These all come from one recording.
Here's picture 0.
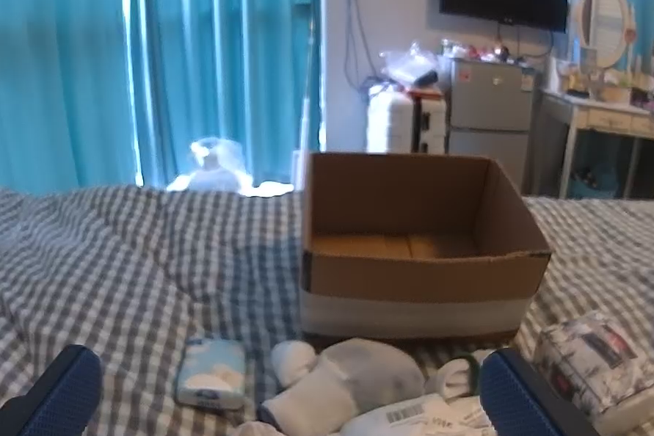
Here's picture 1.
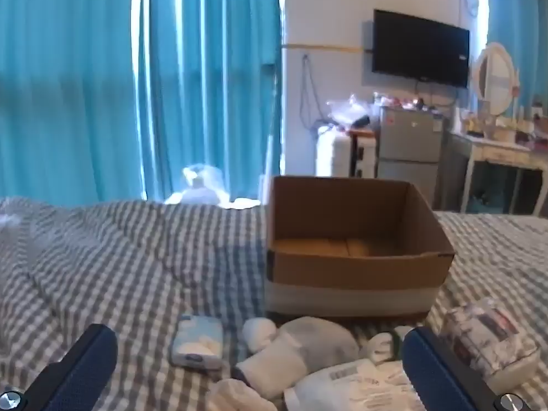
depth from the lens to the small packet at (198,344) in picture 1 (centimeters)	34.7
